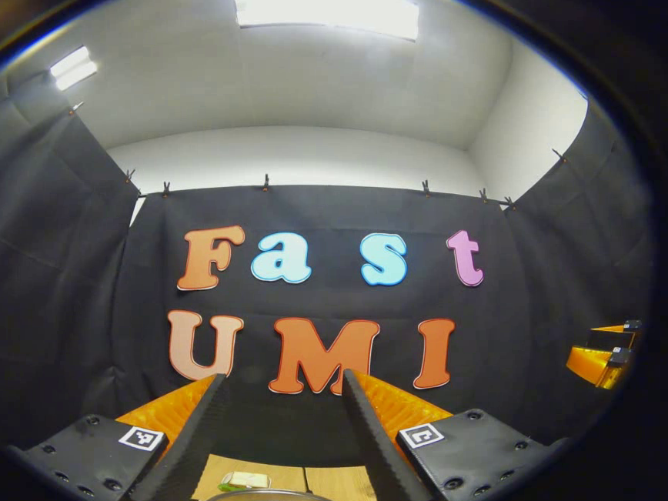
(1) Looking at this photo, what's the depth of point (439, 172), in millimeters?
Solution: 2160
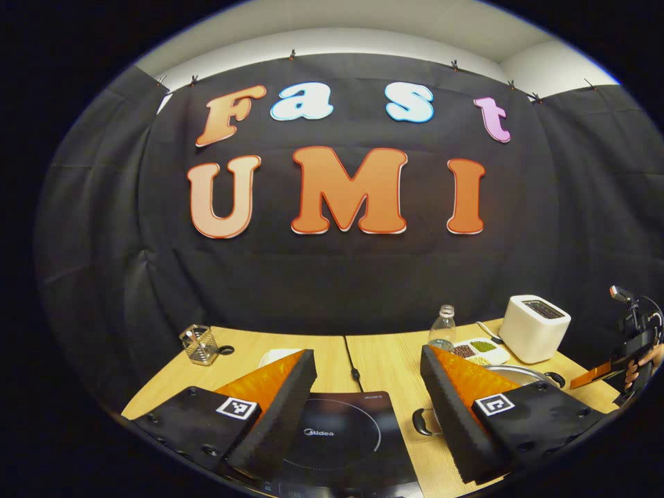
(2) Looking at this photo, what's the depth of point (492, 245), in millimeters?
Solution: 625
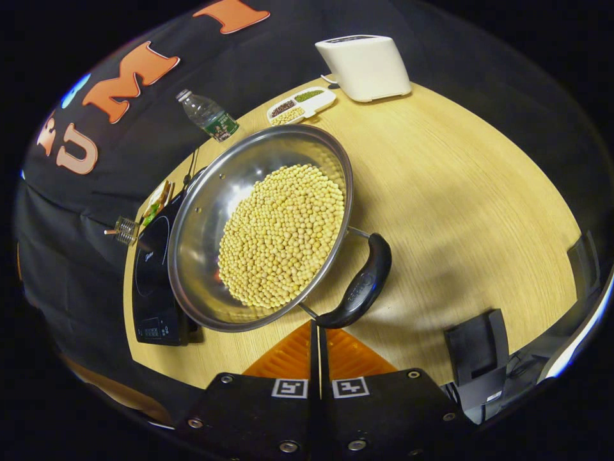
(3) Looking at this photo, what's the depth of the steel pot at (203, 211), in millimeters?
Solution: 289
